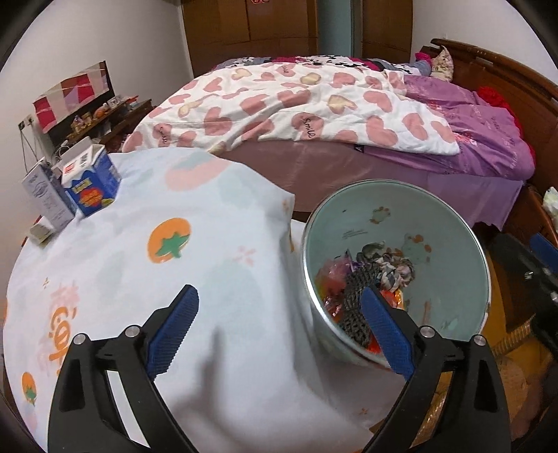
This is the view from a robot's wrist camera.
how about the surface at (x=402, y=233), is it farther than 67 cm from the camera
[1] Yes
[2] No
2
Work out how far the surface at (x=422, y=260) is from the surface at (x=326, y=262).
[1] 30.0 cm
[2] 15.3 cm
2
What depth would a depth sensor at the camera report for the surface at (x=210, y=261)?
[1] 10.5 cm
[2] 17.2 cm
2
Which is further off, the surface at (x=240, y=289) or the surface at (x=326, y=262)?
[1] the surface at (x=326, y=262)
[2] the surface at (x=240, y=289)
1
